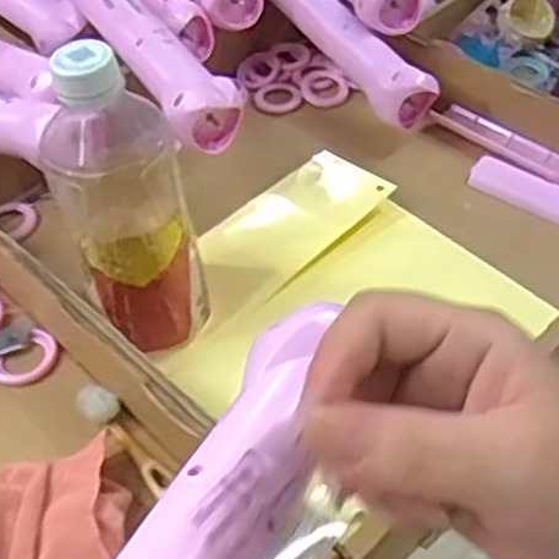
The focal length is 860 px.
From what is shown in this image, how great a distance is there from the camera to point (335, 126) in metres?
0.645

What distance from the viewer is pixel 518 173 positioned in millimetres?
588

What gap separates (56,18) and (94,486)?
34.9cm

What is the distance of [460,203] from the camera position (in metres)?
0.581

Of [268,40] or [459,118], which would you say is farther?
[268,40]

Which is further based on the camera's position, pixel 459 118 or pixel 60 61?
pixel 459 118

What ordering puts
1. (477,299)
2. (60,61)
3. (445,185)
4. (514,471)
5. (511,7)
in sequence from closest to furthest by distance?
(514,471), (60,61), (477,299), (445,185), (511,7)

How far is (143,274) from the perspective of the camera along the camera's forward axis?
461mm

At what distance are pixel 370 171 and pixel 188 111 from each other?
5.28 inches

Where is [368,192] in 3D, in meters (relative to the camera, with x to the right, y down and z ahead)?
(0.060, -0.059, 0.573)

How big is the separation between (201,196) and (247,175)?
0.036 metres

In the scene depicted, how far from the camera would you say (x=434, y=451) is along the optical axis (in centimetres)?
22.5

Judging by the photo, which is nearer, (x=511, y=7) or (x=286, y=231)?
(x=286, y=231)

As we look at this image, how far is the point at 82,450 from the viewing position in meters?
0.447

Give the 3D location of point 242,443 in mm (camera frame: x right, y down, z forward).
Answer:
(-11, 52, 282)

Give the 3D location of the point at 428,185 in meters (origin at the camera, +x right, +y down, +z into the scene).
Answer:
(0.104, -0.066, 0.589)

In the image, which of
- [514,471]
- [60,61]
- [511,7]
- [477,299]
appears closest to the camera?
[514,471]

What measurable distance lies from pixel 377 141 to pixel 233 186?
4.52 inches

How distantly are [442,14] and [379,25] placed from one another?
9.3 cm

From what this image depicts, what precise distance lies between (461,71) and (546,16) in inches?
5.42

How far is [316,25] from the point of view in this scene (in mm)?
633

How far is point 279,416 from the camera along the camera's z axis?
290mm

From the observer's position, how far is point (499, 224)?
1.870 feet
